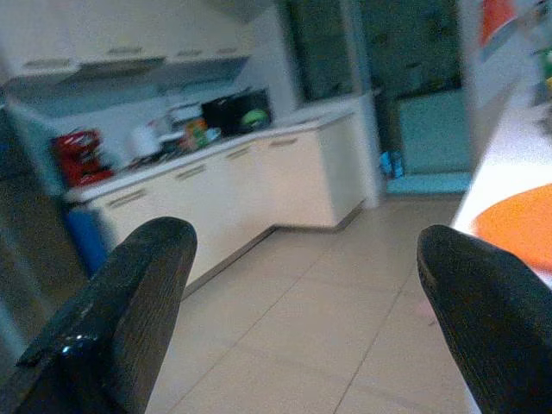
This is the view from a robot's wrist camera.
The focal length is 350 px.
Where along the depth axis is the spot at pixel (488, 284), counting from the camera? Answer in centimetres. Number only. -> 7.0
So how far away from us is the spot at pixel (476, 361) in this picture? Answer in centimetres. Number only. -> 7.4
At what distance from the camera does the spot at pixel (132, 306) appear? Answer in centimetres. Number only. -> 6.2
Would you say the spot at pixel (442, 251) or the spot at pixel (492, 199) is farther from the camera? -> spot at pixel (492, 199)
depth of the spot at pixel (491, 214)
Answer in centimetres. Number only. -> 39.4
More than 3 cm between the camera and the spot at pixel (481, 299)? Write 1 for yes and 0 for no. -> 1
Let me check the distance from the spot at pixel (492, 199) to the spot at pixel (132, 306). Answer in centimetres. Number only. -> 50.6
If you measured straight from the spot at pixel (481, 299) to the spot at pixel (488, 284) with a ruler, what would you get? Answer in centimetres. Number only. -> 0.4
